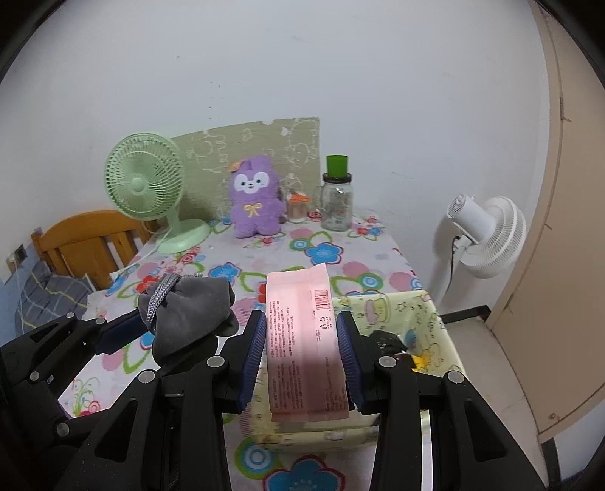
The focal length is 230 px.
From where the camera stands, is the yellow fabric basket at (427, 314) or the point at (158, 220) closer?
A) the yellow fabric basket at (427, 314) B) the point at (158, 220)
A)
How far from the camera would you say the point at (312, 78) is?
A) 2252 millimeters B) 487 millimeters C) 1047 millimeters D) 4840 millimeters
B)
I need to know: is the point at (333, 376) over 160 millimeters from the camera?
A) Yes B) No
B)
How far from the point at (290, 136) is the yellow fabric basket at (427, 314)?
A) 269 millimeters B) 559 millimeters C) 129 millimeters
B)
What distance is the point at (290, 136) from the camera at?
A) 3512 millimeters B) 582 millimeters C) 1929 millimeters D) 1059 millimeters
B)
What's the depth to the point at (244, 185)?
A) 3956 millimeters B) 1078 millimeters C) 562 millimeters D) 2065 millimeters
C)
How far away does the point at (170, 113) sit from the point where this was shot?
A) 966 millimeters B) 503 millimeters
B)
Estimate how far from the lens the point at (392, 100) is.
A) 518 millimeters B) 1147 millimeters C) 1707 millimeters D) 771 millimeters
A)
